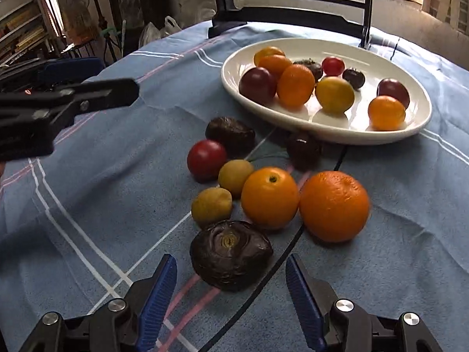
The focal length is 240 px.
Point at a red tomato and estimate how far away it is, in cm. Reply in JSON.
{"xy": [207, 155], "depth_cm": 17.7}
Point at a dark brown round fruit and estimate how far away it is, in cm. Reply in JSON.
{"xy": [257, 85], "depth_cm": 21.2}
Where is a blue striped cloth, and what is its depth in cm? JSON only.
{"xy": [84, 220], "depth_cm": 17.5}
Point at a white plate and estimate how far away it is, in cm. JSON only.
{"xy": [348, 134], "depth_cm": 16.0}
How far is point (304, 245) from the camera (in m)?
0.147
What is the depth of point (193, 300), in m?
0.130
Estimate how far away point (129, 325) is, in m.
0.068
